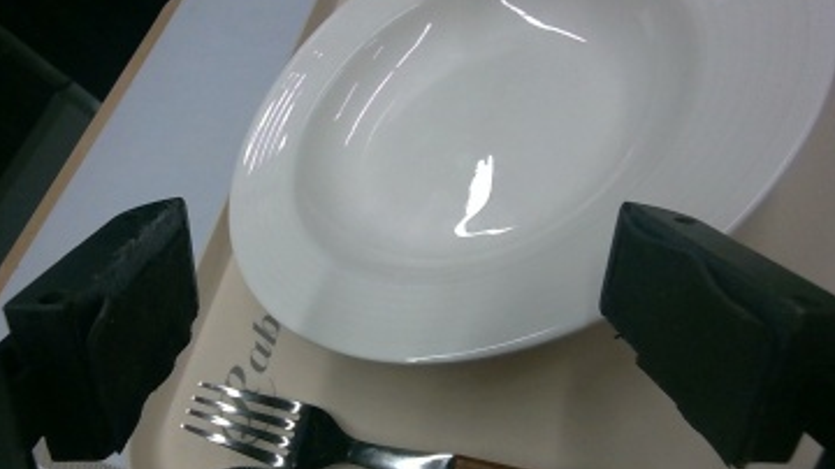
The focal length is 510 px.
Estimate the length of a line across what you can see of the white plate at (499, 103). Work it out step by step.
True span ≈ 19.5 cm
Opposite edges: (240, 166), (785, 166)
Span in the image = 785 - 240 = 545 px
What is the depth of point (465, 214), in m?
0.20
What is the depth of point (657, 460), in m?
0.13
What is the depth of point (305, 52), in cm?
25.7
